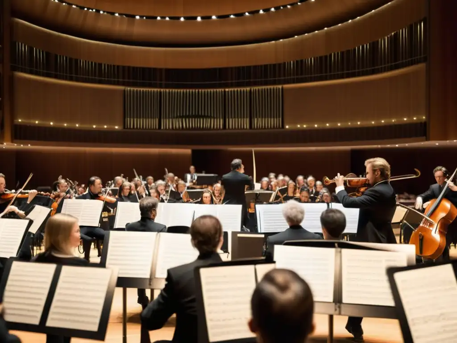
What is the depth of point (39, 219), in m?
6.250
